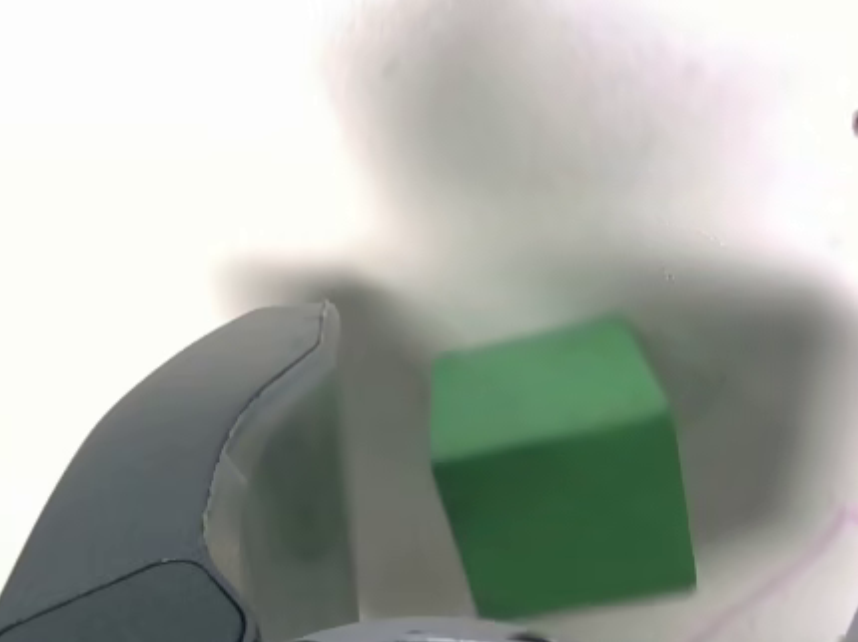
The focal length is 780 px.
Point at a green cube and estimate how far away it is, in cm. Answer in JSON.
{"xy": [581, 533], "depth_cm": 12.8}
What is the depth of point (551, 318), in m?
0.157
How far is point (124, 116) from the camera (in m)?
0.148
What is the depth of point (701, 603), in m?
0.186
